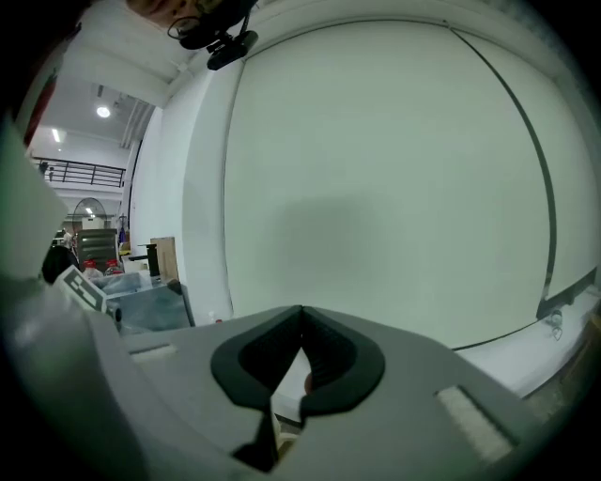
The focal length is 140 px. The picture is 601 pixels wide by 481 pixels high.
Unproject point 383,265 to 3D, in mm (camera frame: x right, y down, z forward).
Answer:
(268, 88, 428)

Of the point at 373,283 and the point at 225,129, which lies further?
the point at 225,129

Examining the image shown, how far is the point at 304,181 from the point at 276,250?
0.978 feet

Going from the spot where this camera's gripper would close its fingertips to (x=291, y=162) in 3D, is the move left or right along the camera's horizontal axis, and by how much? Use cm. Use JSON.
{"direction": "left", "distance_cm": 3.8}

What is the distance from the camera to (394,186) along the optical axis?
402 mm

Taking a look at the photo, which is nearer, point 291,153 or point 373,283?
point 373,283

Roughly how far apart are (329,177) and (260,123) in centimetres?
50.0

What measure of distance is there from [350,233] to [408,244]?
0.194 metres

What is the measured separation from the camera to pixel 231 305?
29.12 inches

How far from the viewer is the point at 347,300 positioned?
0.477 meters

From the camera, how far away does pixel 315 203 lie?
0.508m

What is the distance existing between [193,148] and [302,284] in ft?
2.745

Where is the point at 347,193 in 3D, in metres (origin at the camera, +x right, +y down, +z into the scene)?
(0.156, -0.158, 0.463)

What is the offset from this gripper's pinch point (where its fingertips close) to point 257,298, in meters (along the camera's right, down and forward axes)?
(-0.210, 0.235, 0.532)

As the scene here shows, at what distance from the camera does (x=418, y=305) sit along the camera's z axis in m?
0.380

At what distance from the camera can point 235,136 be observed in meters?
0.669

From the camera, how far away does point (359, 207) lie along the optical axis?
451mm

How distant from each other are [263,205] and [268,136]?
0.341 m

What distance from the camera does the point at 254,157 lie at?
2.016ft

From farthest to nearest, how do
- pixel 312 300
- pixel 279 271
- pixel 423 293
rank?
pixel 279 271, pixel 312 300, pixel 423 293

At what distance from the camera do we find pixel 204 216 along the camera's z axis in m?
0.626

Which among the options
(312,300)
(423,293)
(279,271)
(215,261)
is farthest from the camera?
(215,261)

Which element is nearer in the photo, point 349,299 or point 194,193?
point 349,299

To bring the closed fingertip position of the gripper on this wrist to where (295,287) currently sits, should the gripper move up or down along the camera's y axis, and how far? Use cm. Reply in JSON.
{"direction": "down", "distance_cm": 14.3}

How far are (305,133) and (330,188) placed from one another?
271mm

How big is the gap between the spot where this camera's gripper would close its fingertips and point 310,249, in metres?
0.420

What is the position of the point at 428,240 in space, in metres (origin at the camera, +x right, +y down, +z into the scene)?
(0.406, 0.007, 0.367)
